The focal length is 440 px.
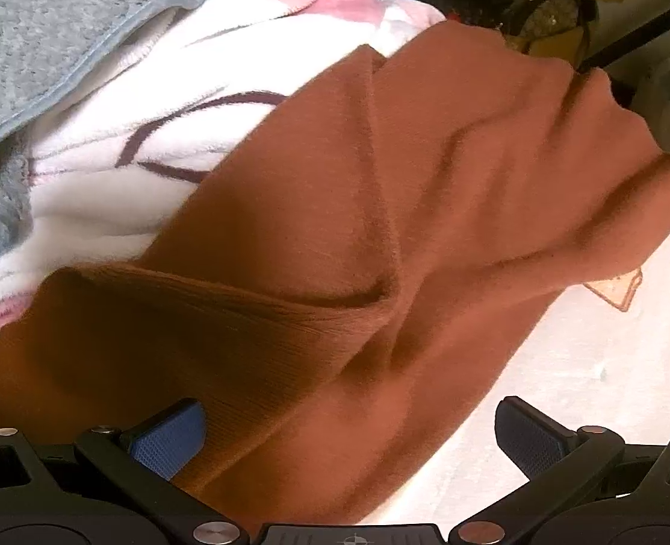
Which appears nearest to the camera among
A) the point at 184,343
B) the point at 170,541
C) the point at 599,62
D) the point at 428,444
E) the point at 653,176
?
the point at 170,541

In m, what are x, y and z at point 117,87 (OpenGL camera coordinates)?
(-0.094, 0.080, -0.166)

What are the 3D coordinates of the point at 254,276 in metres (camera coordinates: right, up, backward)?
(-0.032, -0.001, -0.174)

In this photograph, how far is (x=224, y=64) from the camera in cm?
19.6

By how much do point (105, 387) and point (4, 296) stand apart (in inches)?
3.01

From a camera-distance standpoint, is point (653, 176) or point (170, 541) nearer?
point (170, 541)

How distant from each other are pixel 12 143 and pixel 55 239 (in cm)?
5.3

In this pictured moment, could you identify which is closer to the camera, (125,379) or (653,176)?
(125,379)

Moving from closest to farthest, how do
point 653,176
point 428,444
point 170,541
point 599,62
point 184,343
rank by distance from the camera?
point 170,541
point 184,343
point 428,444
point 653,176
point 599,62

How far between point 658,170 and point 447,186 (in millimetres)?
188

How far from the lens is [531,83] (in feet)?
1.01

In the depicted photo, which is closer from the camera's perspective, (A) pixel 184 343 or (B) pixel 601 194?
(A) pixel 184 343

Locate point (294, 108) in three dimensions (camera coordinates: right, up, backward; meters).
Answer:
(-0.019, 0.075, -0.197)

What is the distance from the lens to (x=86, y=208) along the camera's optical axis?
17.9 centimetres

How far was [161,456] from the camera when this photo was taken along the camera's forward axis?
0.10 metres

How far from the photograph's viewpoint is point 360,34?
9.90 inches

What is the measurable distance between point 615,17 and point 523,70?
2.360 feet

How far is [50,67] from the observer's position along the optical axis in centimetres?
13.0

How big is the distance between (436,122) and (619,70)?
2.933 feet

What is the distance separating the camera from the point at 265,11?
0.21 metres

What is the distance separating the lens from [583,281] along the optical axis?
0.24m

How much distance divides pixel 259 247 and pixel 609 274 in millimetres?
215

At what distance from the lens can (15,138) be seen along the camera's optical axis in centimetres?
14.0
